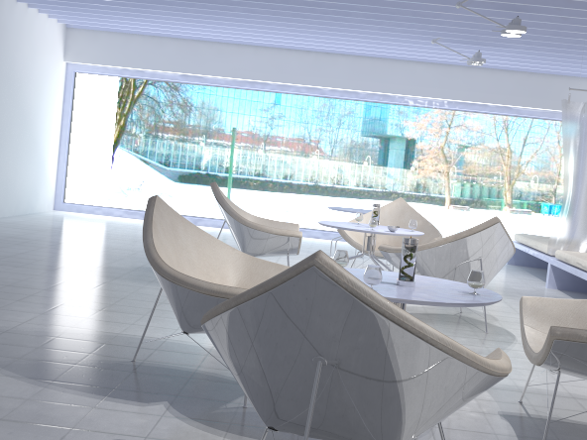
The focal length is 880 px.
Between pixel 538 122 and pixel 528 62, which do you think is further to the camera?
pixel 538 122

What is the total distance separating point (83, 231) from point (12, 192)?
1430 mm

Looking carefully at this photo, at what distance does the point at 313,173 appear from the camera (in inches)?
526

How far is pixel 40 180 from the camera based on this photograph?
11296 mm

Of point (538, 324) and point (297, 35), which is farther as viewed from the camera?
point (297, 35)

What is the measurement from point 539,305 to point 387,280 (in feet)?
2.90

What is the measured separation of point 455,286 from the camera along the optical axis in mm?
3547

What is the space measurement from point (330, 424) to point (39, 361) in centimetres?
187

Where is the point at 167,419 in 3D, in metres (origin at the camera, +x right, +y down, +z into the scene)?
(-0.45, 0.72, 3.16)

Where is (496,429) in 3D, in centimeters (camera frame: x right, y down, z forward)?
(80, 83, 348)

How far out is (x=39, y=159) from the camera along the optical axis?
36.7 ft

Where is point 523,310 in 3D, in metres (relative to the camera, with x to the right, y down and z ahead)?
(1.03, 0.41, 3.95)

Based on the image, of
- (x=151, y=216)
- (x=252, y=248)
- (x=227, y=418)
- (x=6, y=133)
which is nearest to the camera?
(x=227, y=418)

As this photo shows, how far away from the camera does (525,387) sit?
3927mm

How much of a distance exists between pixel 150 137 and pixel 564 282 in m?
7.11

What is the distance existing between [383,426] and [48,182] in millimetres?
9962

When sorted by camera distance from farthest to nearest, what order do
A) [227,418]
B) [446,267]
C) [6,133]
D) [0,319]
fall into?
[6,133]
[446,267]
[0,319]
[227,418]

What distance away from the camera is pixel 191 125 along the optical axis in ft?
44.1

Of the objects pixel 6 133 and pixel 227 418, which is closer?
pixel 227 418

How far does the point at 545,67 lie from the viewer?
11.0 m

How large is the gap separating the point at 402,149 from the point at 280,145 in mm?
1846

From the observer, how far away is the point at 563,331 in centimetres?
318

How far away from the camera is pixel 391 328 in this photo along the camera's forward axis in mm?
2137
